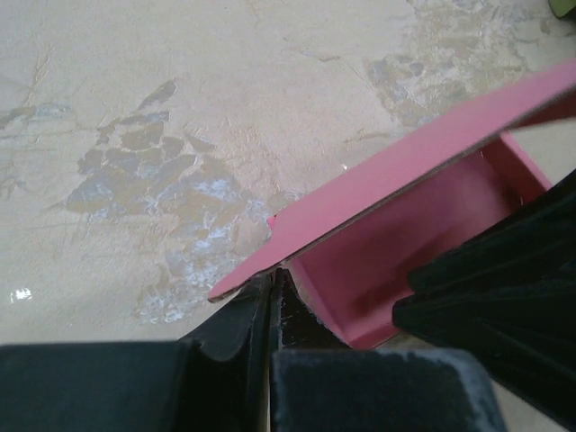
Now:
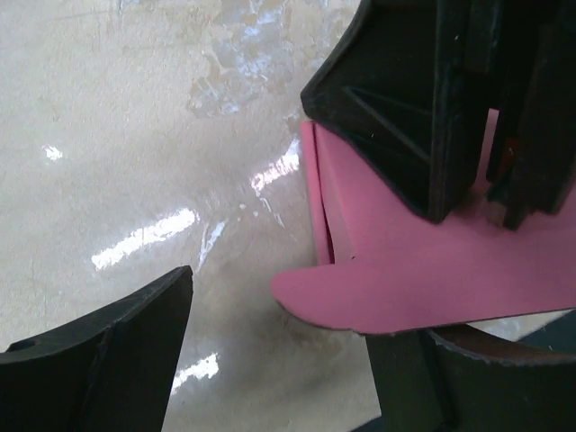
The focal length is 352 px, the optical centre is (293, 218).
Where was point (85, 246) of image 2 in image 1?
out of view
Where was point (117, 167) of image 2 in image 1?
hidden
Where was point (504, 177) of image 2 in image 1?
moved
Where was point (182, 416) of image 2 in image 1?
out of view
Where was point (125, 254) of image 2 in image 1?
out of view
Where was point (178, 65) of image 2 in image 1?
[131, 272]
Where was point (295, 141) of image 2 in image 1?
hidden
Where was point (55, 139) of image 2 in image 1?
out of view
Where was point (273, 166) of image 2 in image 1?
hidden
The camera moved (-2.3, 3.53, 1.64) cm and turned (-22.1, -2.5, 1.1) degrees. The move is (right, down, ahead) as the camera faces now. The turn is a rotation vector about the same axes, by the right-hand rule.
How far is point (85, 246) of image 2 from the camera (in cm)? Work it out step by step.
In image 1: out of view, so can't triangulate
Estimated depth ≈ 17.8 cm
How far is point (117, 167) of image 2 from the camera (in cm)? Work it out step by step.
In image 1: hidden, so can't triangulate
Estimated depth ≈ 18.0 cm
